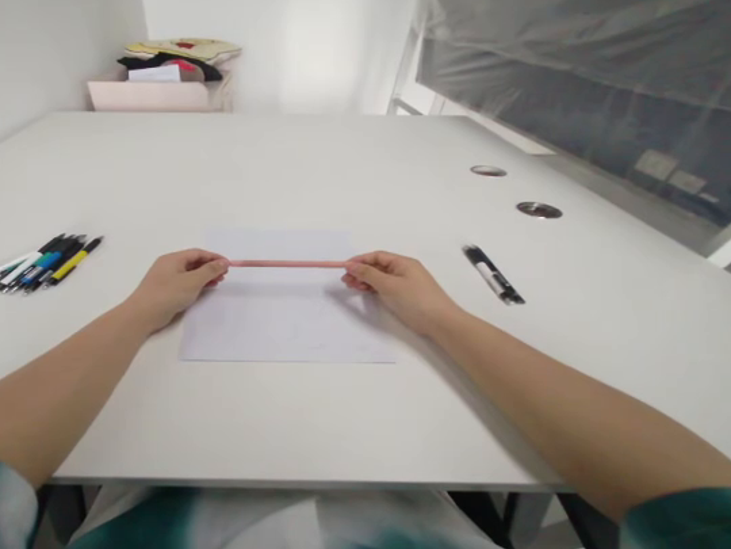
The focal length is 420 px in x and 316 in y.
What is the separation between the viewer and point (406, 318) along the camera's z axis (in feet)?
1.485

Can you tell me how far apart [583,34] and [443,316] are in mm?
939

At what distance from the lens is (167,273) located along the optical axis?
39.5cm

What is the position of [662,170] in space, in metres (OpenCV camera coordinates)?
(0.523, -0.260, 0.946)

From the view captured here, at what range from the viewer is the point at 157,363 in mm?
359

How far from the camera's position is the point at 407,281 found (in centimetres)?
45.7

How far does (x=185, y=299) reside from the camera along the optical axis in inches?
15.92

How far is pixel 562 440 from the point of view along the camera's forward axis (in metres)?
0.356

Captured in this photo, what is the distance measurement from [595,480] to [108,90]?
1.695 m

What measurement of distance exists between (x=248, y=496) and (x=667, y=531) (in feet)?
0.898

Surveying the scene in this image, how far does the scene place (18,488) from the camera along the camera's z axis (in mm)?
224

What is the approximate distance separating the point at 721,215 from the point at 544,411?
0.684 m

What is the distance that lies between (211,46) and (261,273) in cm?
199.2

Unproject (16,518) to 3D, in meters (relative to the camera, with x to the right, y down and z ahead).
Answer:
(-0.208, 0.198, 0.217)

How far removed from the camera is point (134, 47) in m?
1.580

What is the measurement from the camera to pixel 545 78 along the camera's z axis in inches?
44.68

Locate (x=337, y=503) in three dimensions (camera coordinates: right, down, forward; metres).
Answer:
(-0.028, 0.254, 0.372)
